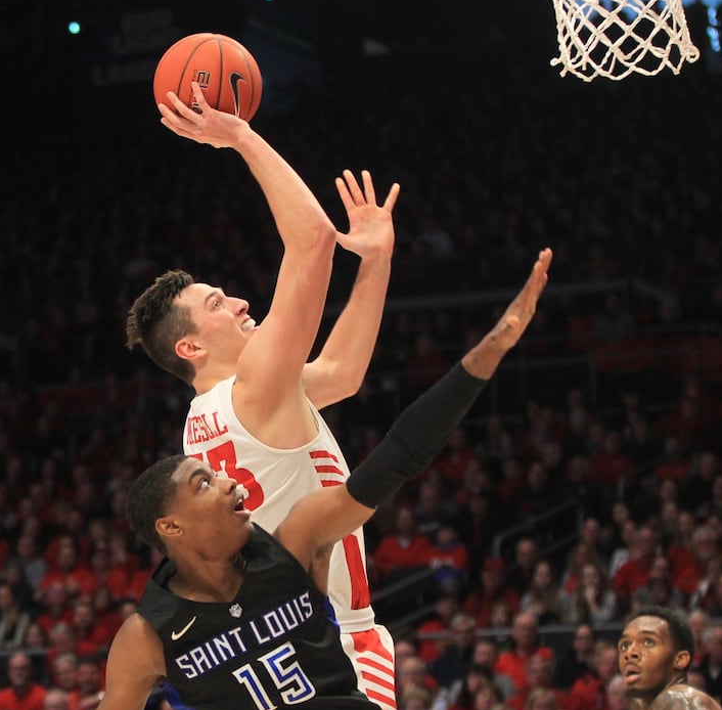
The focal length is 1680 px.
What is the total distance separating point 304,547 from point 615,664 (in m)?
6.52

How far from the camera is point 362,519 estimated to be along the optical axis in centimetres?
385

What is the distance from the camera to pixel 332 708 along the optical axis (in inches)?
156

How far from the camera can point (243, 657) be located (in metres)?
3.90

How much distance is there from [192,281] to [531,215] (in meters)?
13.8

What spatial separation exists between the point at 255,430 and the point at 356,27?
2223 centimetres

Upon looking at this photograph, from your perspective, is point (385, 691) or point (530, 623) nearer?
point (385, 691)

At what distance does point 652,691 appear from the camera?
501 centimetres

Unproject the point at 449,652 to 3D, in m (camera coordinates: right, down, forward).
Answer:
(0.59, 1.99, 11.20)

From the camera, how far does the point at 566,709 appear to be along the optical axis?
1020cm

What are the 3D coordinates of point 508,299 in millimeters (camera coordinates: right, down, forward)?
(1475, -556, 16813)

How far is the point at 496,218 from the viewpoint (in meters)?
19.1

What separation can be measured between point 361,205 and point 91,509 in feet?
35.6

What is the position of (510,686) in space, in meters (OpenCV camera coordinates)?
(0.96, 2.13, 10.71)

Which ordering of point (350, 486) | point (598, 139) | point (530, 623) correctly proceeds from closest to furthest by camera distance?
point (350, 486) → point (530, 623) → point (598, 139)

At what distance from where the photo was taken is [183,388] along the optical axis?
1724cm

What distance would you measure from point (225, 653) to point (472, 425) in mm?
11833

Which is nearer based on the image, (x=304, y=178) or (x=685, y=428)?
(x=685, y=428)

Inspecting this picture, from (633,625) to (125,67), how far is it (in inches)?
881

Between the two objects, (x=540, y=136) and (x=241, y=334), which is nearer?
(x=241, y=334)

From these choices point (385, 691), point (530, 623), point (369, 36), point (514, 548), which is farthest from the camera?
point (369, 36)

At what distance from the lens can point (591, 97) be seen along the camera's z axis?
21.2 meters

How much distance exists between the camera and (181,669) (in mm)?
3944
